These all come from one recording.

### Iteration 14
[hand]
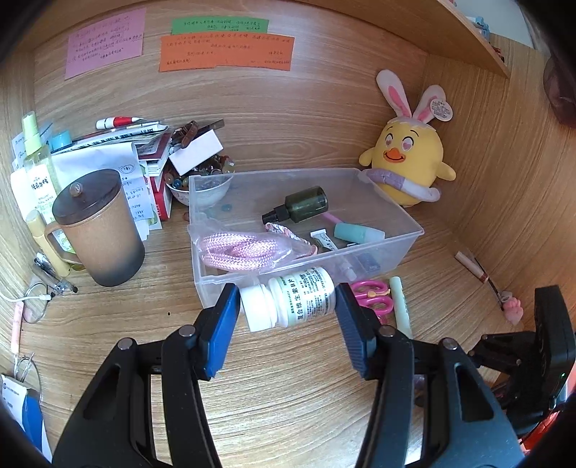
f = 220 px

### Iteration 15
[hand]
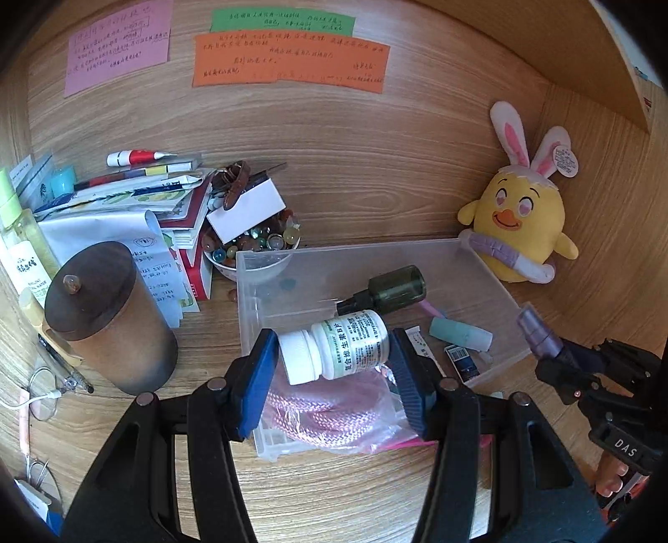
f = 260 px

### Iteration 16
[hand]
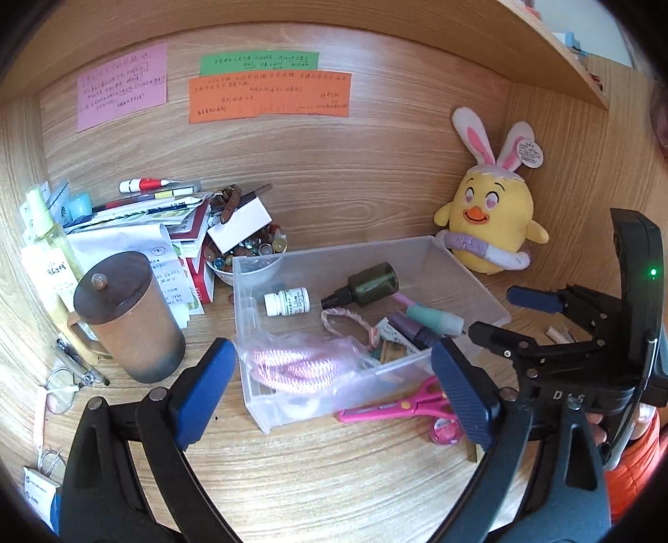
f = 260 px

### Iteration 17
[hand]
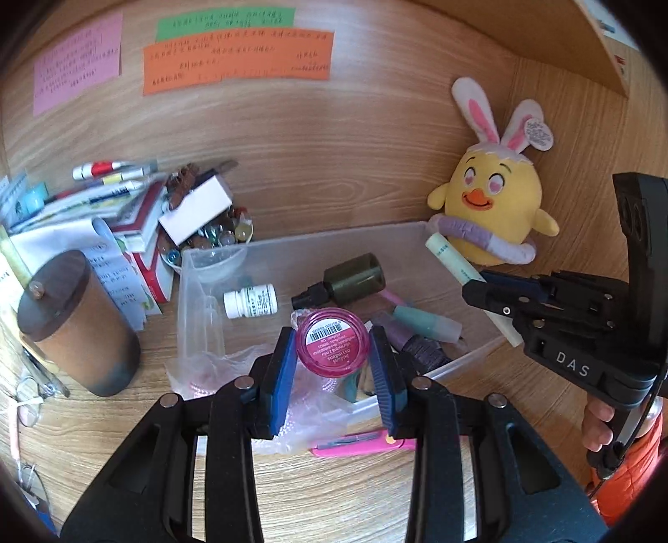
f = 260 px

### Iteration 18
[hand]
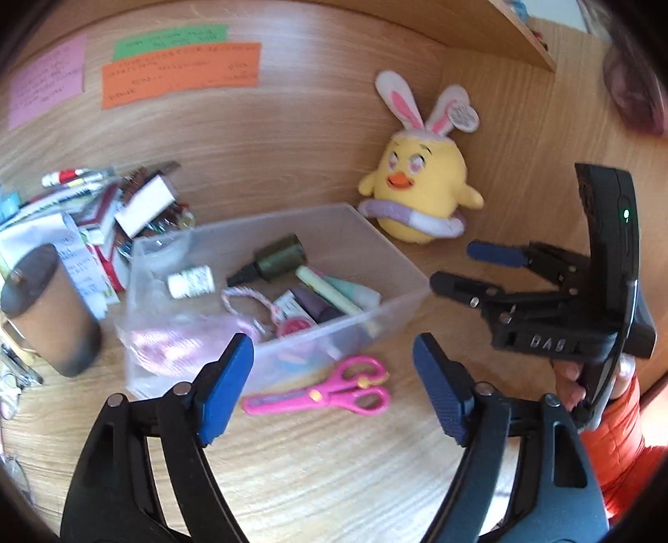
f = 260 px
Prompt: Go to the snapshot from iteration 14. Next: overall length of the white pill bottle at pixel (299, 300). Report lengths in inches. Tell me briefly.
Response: 1.9 in or so.

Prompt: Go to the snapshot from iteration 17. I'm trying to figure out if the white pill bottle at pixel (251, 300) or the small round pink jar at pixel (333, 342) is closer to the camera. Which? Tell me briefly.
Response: The small round pink jar is closer to the camera.

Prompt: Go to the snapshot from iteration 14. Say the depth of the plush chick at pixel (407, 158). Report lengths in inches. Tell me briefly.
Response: Around 13.4 in.

